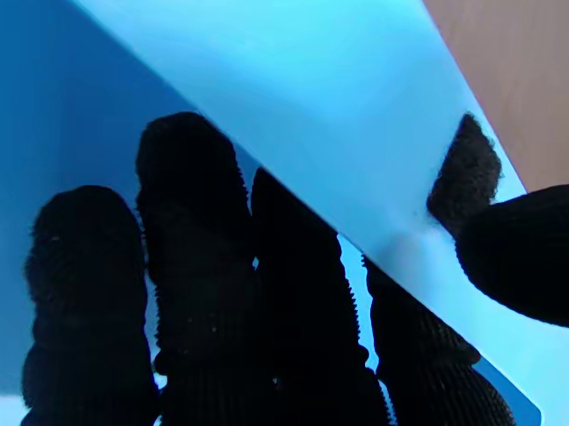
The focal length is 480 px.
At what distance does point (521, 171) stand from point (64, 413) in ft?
0.853

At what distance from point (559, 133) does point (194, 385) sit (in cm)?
29.1

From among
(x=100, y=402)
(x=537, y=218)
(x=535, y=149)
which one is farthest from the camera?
(x=535, y=149)

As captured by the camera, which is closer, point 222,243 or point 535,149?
point 222,243

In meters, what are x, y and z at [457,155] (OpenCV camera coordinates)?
(0.040, -0.013, 0.107)

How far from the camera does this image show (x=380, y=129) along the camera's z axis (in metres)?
0.095

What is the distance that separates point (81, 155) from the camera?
0.387 ft

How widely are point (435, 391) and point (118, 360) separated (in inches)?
2.48

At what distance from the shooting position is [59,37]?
4.34 inches

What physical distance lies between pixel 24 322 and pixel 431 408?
0.310 feet

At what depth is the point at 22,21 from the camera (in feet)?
0.344

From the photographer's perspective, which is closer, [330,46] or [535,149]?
[330,46]

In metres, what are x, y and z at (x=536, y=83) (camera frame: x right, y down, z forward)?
(0.142, -0.073, 0.261)

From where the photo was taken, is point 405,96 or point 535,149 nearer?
point 405,96

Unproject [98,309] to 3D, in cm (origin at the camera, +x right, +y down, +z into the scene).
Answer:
(-3.4, 1.8, 9.0)

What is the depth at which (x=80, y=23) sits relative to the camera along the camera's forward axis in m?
0.112

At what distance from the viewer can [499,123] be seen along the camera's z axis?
24.3 centimetres

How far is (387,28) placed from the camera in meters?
0.089

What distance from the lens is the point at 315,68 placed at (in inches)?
3.32

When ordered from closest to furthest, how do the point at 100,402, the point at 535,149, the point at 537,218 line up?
the point at 537,218
the point at 100,402
the point at 535,149

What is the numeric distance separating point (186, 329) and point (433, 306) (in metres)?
0.058

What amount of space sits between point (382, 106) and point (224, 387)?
0.061 m

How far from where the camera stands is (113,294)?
9.1 centimetres
